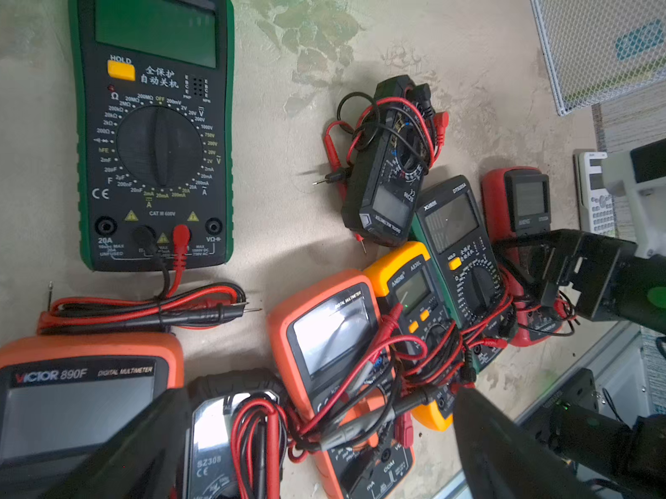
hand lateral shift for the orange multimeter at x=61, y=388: left 4.7in
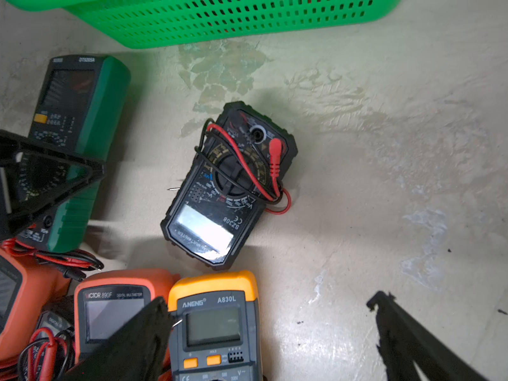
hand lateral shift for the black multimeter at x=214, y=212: left 1.8in
